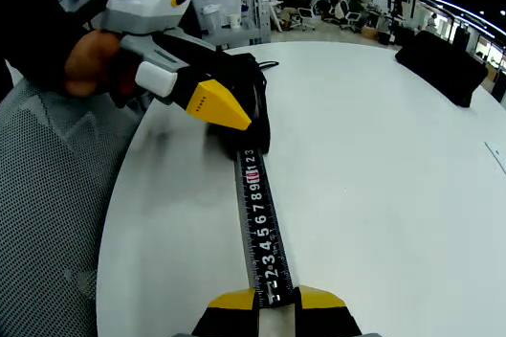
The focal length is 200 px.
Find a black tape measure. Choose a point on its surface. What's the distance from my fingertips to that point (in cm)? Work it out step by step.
Where the fingertips would meet: pixel (277, 285), depth ≈ 12.5 cm
Black tape measure: pixel (264, 249), depth ≈ 12.9 cm
Forward = object depth − fingertip depth = 12.9 − 12.5 = 0.4 cm
Right of the fingertips ≈ -0.8 cm
Down from the fingertips ≈ -2.5 cm
Distance = √(forward² + right² + down²) = √(0.4² + (-0.8)² + (-2.5)²) = 2.7 cm
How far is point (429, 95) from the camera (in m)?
0.278
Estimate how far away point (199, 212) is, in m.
0.162
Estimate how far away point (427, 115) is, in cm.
23.5
